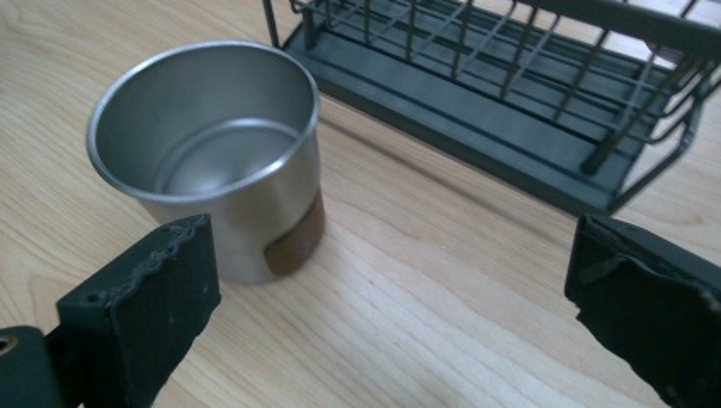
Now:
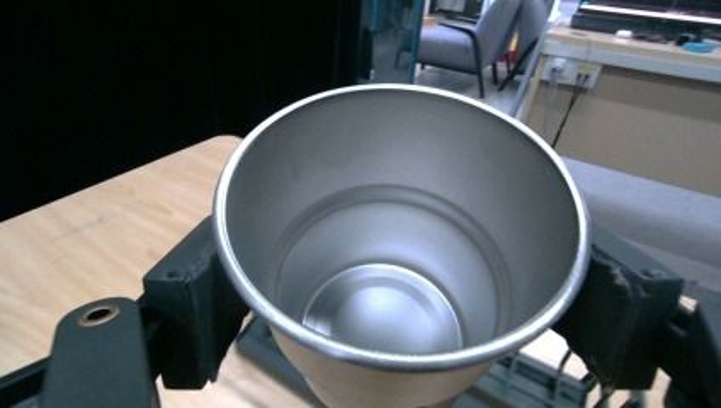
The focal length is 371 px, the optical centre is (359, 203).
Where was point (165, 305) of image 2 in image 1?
on the gripper
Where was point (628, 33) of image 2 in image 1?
out of view
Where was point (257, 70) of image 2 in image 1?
out of view
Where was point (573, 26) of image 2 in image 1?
out of view
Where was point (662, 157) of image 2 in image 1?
out of view
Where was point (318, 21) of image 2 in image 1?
out of view
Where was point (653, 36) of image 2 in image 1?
out of view
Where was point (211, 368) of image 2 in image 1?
on the gripper
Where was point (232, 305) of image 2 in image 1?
on the gripper
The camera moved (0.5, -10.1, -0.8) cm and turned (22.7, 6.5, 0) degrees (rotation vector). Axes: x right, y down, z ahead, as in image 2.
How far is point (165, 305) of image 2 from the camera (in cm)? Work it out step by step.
In image 1: it moves with the camera, so can't triangulate
Depth by eye ≈ 6.4 cm
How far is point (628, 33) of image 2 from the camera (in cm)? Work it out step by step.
In image 1: out of view, so can't triangulate
Depth by eye ≈ 124.9 cm
